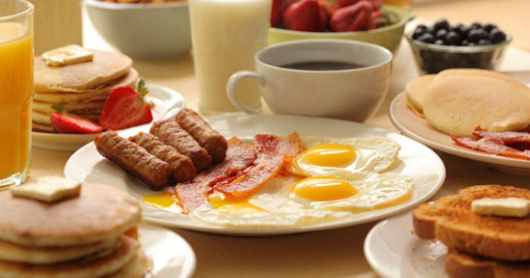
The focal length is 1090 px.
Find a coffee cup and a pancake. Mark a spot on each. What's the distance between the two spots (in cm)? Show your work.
Coffee cup: pixel (319, 79), depth ≈ 88.5 cm
Pancake: pixel (88, 93), depth ≈ 89.3 cm
Offset across the image ≈ 18.9 cm
Depth offset = 89.3 - 88.5 = 0.8 cm
Straight-line distance = √(offset across the image² + depth offset²) = √(18.9² + 0.8²) = 18.9 cm
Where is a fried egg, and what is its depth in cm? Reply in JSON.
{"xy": [345, 156], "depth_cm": 80.9}
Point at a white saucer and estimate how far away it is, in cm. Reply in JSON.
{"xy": [78, 141], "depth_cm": 87.0}
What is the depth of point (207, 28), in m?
0.965
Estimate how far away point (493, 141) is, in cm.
81.3
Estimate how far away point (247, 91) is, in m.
0.987
